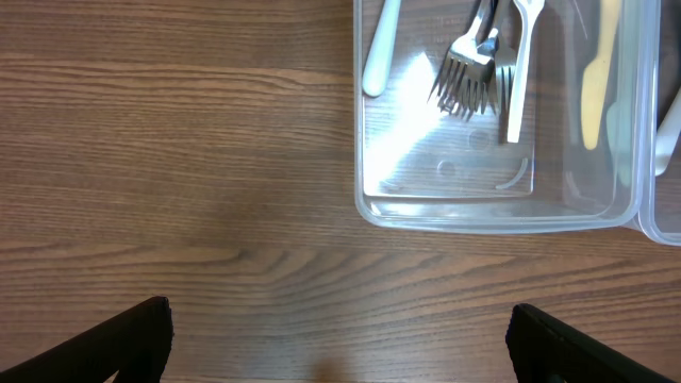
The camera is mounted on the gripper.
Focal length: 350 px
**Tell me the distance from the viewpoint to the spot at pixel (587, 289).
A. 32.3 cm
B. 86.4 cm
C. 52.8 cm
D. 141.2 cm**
A.

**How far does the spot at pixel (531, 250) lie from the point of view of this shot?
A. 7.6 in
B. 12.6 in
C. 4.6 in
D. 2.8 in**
B.

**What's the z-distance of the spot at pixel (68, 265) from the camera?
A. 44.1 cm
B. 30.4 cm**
B.

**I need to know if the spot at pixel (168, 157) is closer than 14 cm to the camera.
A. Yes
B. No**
B.

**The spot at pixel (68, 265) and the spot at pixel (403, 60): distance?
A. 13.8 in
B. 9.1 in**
A.

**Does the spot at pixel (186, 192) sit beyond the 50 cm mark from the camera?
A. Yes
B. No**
B.

